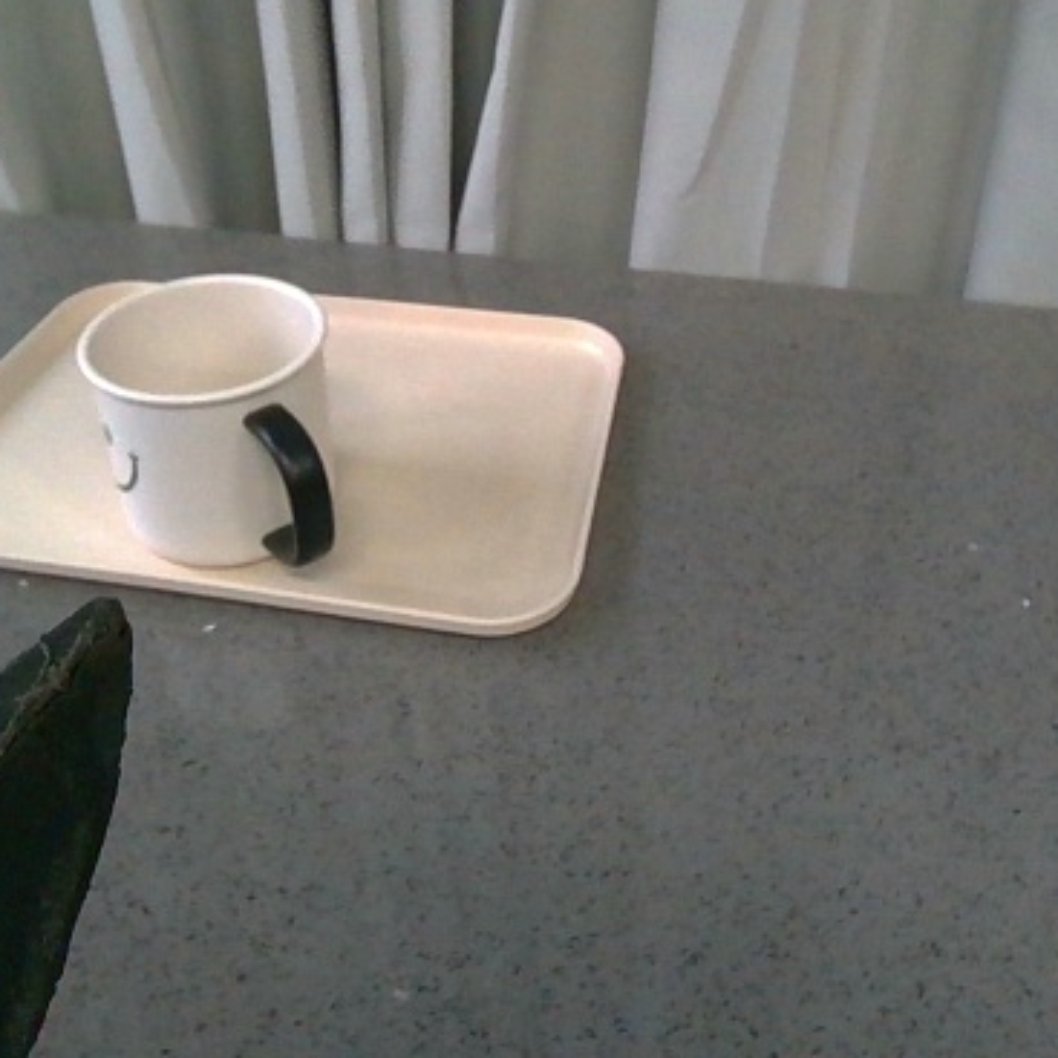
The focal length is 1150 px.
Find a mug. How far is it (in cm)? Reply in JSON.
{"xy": [220, 482], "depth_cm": 42.7}
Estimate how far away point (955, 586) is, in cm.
44.5
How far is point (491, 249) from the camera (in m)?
0.69
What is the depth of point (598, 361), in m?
0.59
